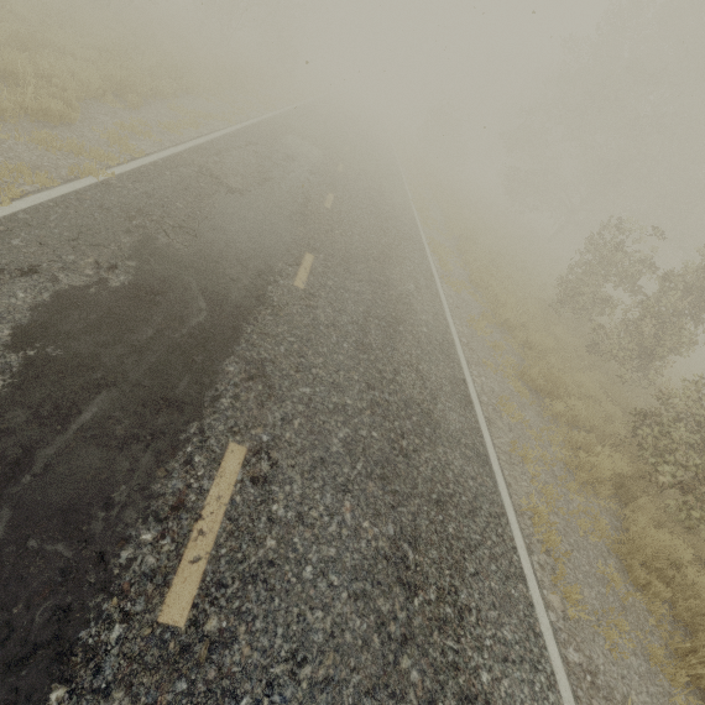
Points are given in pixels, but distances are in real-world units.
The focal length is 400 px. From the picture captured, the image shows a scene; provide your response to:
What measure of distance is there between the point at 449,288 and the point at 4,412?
10327 mm

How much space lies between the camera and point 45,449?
3101 millimetres

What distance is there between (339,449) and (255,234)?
4.77m

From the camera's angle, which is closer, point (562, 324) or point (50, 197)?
point (50, 197)

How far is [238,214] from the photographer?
7776 millimetres

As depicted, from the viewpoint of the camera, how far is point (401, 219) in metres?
14.2

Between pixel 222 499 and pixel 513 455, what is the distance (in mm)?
4950

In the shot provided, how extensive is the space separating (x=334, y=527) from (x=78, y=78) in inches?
447

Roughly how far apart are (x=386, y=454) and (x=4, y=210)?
5535 millimetres

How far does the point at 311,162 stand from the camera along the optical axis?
13758mm

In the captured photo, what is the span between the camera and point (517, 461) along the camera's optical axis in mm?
6493

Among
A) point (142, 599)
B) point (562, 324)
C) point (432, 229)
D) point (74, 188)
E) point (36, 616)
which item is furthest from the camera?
point (432, 229)

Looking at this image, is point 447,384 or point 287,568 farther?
point 447,384

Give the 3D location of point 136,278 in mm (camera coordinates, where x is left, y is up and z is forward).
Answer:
(2685, 931, 5017)

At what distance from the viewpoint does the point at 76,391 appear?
3.55 m

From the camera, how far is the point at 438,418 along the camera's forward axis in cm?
595

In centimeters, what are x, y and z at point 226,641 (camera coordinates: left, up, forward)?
(83, -192, 275)

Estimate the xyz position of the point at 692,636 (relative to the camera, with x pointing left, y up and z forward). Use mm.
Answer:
(-4661, -3876, 5419)

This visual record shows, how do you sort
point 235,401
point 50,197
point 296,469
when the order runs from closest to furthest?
1. point 296,469
2. point 235,401
3. point 50,197

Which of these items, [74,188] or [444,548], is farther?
[74,188]

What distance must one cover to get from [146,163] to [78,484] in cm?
692

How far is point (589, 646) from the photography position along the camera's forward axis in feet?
14.7

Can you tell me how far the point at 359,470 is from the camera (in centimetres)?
440
